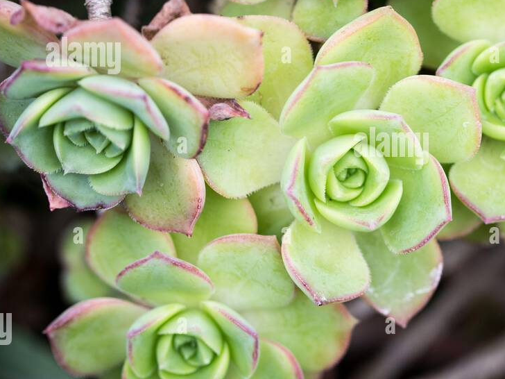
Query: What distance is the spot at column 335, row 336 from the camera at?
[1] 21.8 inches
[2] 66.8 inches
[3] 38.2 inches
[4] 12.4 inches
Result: 4
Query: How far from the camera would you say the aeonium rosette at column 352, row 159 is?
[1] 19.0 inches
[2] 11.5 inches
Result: 2
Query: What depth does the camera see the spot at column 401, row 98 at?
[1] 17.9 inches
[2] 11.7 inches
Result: 2
